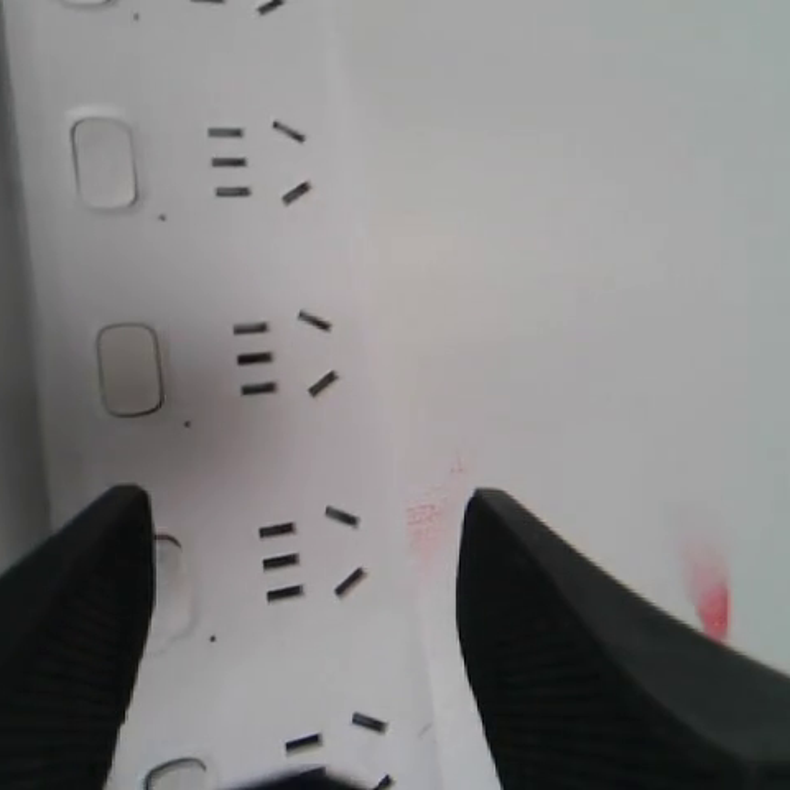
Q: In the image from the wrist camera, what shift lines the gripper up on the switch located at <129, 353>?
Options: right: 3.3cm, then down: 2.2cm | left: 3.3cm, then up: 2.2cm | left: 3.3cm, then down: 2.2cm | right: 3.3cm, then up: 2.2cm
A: left: 3.3cm, then up: 2.2cm
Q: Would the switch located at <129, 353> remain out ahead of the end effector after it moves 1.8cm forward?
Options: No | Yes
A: Yes
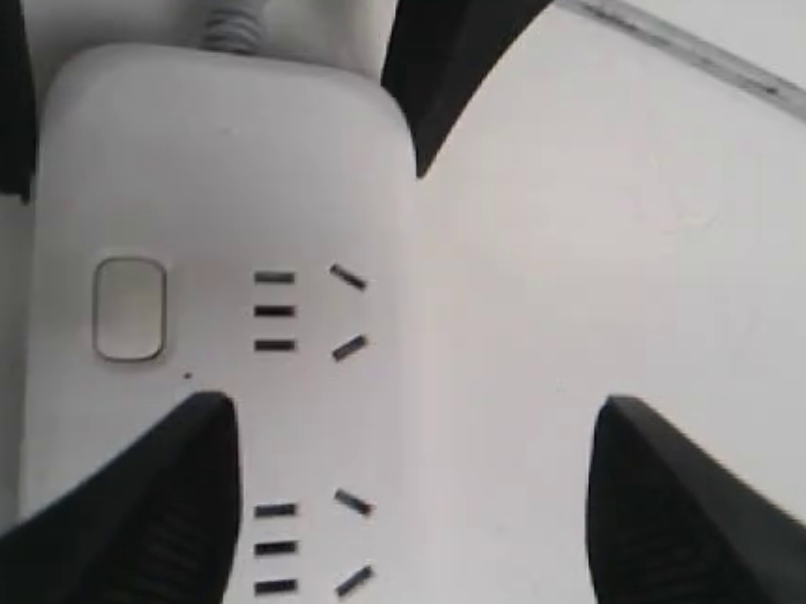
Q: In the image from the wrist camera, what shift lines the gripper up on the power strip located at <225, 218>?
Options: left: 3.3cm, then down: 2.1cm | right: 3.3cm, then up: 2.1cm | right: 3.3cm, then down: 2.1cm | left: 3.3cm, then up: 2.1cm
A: left: 3.3cm, then up: 2.1cm
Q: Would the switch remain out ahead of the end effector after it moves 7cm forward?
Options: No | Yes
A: No
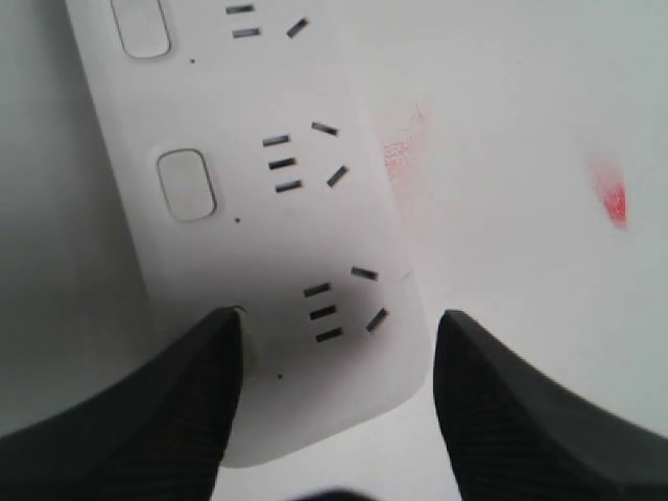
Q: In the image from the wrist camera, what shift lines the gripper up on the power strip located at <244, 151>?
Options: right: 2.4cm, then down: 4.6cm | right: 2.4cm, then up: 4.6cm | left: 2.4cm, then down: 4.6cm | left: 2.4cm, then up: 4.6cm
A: left: 2.4cm, then up: 4.6cm
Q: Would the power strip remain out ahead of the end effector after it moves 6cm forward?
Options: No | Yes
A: No
